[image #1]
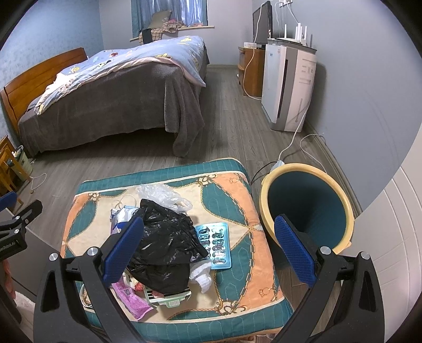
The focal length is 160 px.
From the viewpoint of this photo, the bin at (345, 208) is 29.4 cm away.
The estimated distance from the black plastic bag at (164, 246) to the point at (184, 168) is 24.2 cm.
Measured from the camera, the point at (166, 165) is 80.0 cm away.
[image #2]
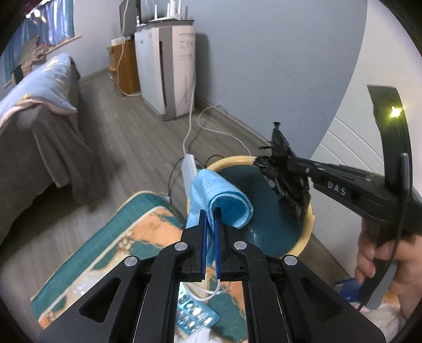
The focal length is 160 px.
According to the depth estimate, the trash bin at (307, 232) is 26.6 cm from the camera.
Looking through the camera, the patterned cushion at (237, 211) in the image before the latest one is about 34.0 cm away.
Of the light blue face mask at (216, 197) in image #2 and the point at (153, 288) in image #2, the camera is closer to the point at (153, 288) in image #2.
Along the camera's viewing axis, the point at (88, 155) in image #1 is 90.2 cm out.
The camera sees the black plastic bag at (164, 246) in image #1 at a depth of 21.6 cm.
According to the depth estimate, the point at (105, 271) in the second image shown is 21.9 cm from the camera.
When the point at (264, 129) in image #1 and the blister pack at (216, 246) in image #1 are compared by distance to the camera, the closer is the blister pack at (216, 246) in image #1.
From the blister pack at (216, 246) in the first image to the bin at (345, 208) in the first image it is 33.6 cm.
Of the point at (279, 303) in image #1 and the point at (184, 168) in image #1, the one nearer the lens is the point at (279, 303) in image #1.
